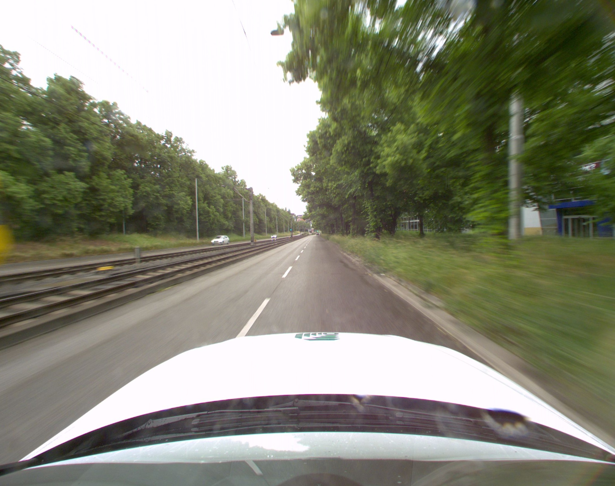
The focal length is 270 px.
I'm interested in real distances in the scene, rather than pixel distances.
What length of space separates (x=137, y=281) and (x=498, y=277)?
10054mm

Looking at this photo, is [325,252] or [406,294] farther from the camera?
[325,252]

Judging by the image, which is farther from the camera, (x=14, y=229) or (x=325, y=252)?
(x=325, y=252)

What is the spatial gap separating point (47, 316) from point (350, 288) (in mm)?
6393

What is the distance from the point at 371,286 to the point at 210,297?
426cm

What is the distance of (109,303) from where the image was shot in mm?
5721

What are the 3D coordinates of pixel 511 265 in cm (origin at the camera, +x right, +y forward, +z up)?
(363, 472, -40)

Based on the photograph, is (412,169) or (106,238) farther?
(106,238)

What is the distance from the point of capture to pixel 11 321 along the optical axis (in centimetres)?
470

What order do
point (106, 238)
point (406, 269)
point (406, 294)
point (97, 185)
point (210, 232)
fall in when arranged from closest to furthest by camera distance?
1. point (406, 294)
2. point (406, 269)
3. point (97, 185)
4. point (106, 238)
5. point (210, 232)

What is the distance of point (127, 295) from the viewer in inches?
246

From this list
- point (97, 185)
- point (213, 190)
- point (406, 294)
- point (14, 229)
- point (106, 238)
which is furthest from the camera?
point (213, 190)

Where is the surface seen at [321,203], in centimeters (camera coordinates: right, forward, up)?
(186, 3409, 504)

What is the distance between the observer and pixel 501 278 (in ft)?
13.1

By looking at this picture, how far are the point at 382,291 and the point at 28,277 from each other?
1196 centimetres

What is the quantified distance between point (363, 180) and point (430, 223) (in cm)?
3014

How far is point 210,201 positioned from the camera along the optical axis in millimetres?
52736

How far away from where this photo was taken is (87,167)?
78.5 feet

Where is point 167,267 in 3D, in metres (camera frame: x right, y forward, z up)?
(-6.24, 12.22, -1.07)

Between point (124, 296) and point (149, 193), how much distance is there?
34989mm

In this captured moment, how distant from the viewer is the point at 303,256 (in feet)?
56.5

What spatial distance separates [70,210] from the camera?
2386 cm

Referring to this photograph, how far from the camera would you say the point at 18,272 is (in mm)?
12729
